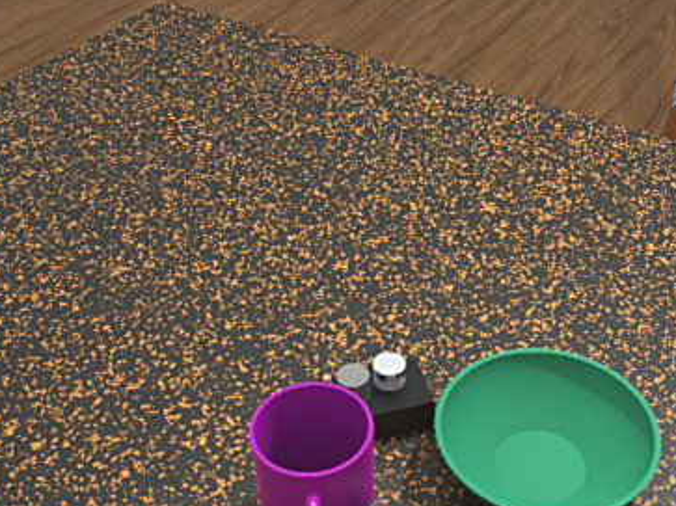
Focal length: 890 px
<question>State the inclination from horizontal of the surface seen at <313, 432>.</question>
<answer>90°</answer>
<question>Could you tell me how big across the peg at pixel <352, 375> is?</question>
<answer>2.7 cm</answer>
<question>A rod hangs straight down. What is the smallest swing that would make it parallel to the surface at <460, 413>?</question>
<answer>40°</answer>
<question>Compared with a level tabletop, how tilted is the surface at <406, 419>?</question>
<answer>90°</answer>
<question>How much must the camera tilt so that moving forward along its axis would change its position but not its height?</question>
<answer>38°</answer>
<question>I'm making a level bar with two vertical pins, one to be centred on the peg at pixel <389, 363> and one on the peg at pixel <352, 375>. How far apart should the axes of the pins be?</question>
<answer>3.5 cm</answer>
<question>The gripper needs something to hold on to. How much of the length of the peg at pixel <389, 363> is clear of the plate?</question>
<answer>1.9 cm</answer>
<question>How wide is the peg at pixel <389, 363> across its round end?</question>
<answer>2.7 cm</answer>
